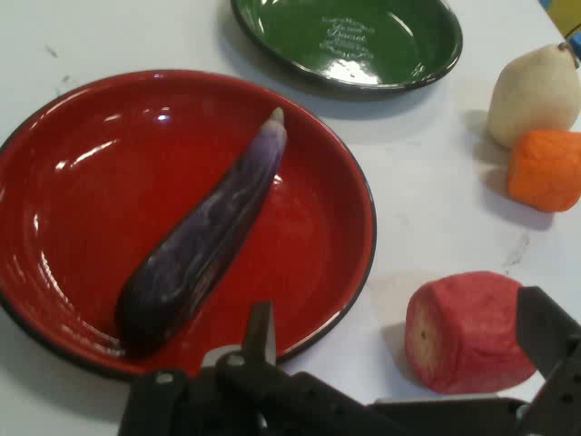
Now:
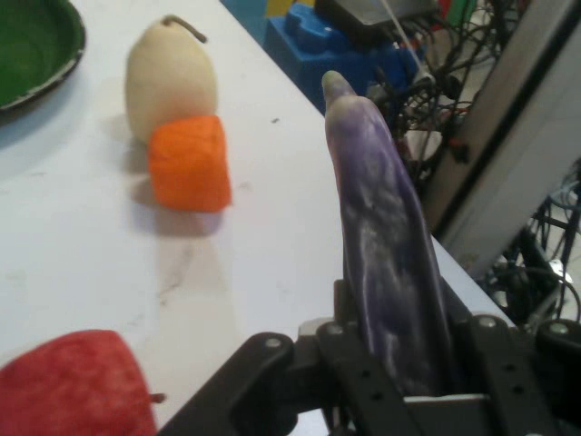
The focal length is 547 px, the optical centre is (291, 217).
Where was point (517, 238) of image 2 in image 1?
out of view
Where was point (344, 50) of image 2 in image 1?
out of view
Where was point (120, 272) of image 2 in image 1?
[473, 238]
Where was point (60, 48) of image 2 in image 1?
[437, 46]
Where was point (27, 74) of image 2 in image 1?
[407, 61]
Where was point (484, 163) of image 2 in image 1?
out of view
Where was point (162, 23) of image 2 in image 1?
[557, 47]
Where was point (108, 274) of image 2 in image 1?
[464, 237]
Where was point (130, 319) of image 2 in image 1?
hidden
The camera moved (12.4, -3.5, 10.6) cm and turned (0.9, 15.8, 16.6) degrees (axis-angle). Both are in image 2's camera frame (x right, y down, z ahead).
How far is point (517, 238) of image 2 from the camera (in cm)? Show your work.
Match in image 1: out of view, so can't triangulate
Depth ≈ 85.5 cm
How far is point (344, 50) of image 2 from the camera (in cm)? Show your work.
Match in image 1: out of view, so can't triangulate
Depth ≈ 105.7 cm
